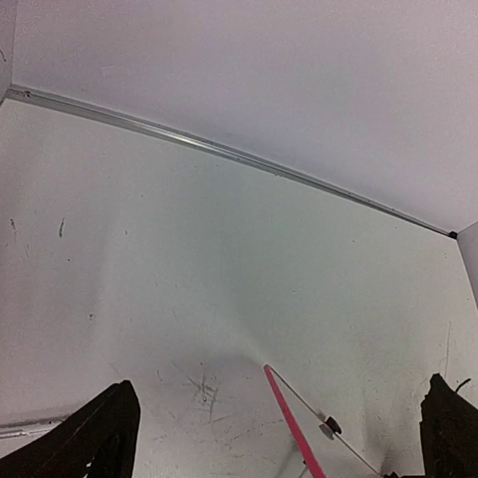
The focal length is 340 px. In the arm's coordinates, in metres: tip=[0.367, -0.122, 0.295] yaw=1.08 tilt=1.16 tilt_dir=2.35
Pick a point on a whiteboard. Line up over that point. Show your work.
Whiteboard: pixel (166, 266)
Going straight down, the gripper lands at: (124, 418)
Error right in the picture: about 0.019 m
Error up in the picture: about 0.189 m
Picture right, in the arm's axes = (cos(yaw), sin(yaw)) = (cos(1.08), sin(1.08)) = (0.471, 0.882)
Picture up, in the arm's axes = (-sin(yaw), cos(yaw)) = (-0.882, 0.471)
Move = error right * picture right + error up * picture up = 0.019 * (0.471, 0.882) + 0.189 * (-0.882, 0.471) = (-0.158, 0.106) m
Target = tip + move = (0.367, -0.122) + (-0.158, 0.106) = (0.209, -0.016) m
Distance to move = sqrt((-0.158)^2 + 0.106^2) = 0.190 m
Already lined up (within 0.02 m)? 0.190 >= 0.02, so no
